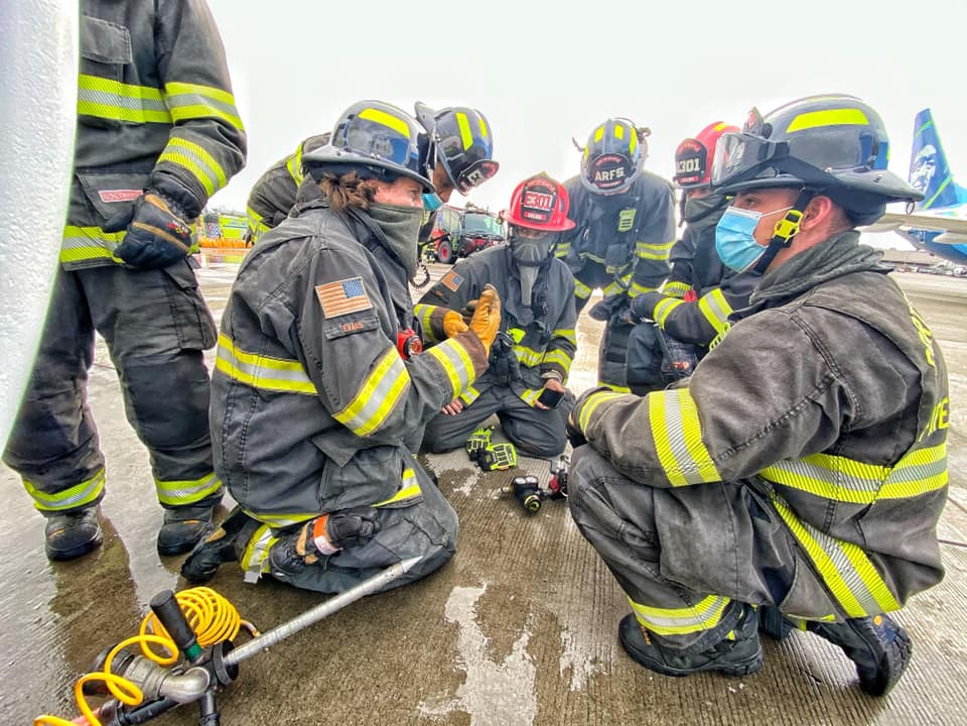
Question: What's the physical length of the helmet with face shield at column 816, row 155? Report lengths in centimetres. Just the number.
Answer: 38.9

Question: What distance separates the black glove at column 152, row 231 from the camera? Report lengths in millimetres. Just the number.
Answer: 1016

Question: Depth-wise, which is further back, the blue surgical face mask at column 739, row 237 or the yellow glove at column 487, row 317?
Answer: yellow glove

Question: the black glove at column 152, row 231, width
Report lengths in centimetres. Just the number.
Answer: 14.6

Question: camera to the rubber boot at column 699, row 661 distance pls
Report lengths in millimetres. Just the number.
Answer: 931

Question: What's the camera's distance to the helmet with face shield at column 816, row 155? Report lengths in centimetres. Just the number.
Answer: 97.5

